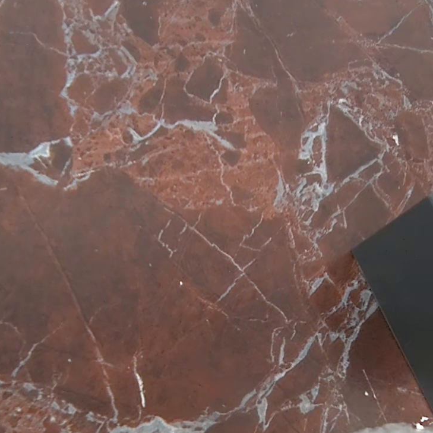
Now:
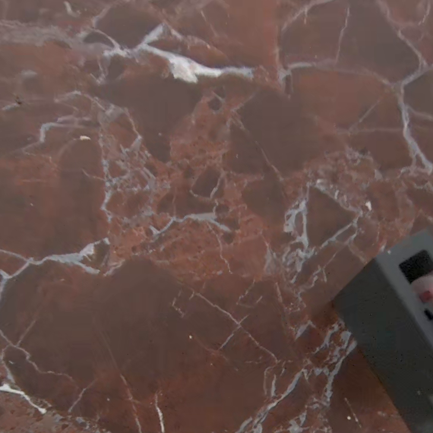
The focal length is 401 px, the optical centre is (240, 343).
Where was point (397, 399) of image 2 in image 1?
[420, 373]
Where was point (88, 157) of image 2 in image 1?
[43, 19]
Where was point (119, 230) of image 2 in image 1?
[87, 129]
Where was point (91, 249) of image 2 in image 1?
[46, 150]
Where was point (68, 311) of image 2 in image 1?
[12, 234]
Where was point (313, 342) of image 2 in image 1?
[329, 300]
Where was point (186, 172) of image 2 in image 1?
[178, 62]
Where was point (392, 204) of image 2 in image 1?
[421, 141]
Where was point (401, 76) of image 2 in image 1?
out of view
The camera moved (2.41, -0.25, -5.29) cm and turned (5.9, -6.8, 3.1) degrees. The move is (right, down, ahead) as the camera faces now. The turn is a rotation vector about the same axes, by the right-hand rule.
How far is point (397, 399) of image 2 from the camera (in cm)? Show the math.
Same point in image 1: (420, 373)
Lens distortion: small
With the camera's turn undone = (420, 373) rotated by (-5.9, 6.8, -3.1) degrees = (486, 406)
Shift in x = 486 − 397 = 89 px
Pixels from centre = 486 − 240 = 246 px
Depth = (focal length × move right − pixels from centre × move ahead) ÷ shift = (401 × 2.41 − 246 × (-5.29)) ÷ 89 = (966.41 − (-1301.34)) ÷ 89 = 2267.75 ÷ 89 = 25.5 cm
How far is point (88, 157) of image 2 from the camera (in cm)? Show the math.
Same point in image 1: (43, 19)
Lens distortion: small, but non-square pixels can throw off triangulation
Depth by eye ≈ 26.0 cm
